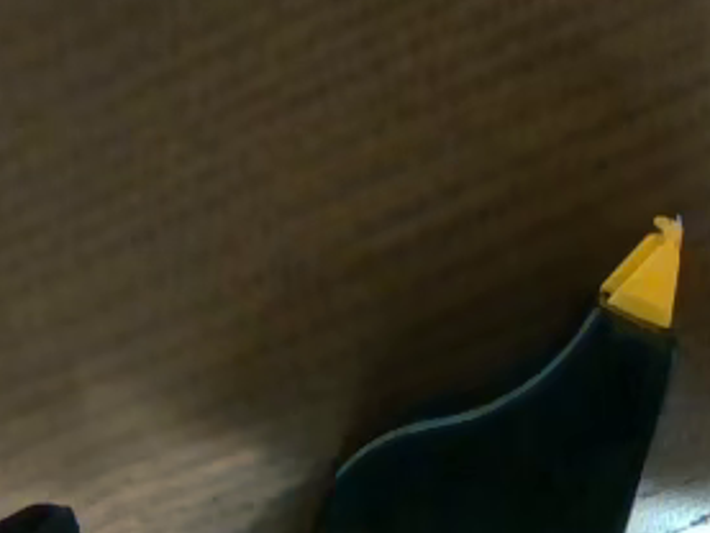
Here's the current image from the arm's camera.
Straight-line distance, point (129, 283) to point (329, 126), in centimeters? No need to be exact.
Estimated: 3 cm.
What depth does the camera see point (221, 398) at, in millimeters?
Depth: 117 mm.
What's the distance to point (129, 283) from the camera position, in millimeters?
Roughly 116 mm from the viewpoint.
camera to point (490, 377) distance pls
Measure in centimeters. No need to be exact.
Maybe 11 cm.
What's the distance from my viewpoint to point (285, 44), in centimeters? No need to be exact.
I'd estimate 10 cm.
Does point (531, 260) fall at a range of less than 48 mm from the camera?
no
